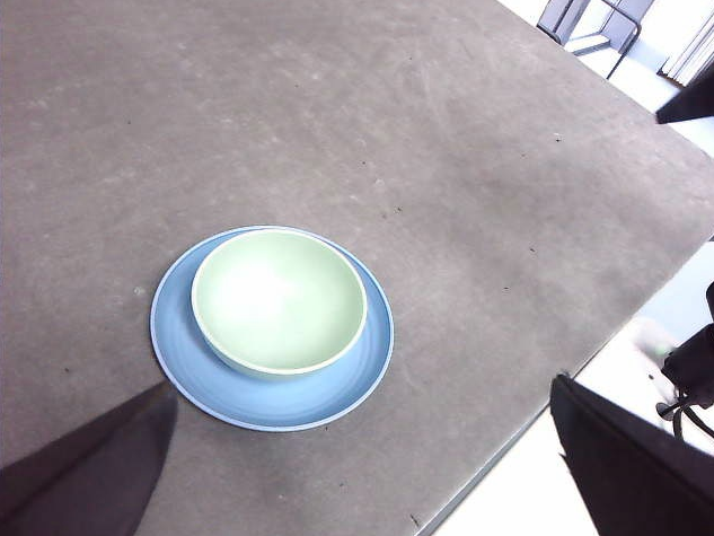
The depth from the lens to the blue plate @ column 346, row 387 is 42.0 centimeters.
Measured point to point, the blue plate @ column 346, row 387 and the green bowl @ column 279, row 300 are 9.8 centimeters apart.
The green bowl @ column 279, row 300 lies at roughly 45.5 centimeters from the camera.
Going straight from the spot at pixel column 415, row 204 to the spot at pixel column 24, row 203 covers 38.7 centimeters.
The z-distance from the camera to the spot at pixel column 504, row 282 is 55.1 centimeters.
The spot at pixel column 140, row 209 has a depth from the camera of 49.2 centimeters.
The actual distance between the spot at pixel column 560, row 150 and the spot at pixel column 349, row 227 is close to 38.9 centimeters.
